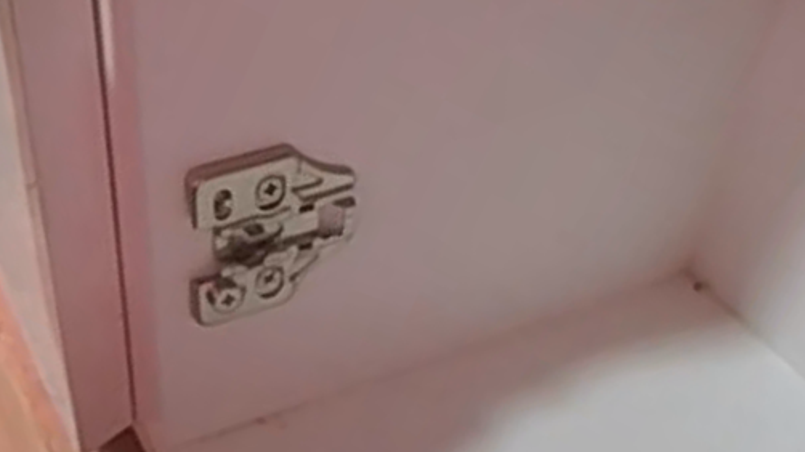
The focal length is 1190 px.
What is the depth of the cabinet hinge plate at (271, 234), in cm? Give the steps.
Endpoints: (272, 146), (272, 309)
Real size ≈ 4.5 cm
Size in the image = 309 - 146 = 163 px
Distance = focal length · real size / size in the image = 1190 · 4.5 / 163 = 32.9 cm
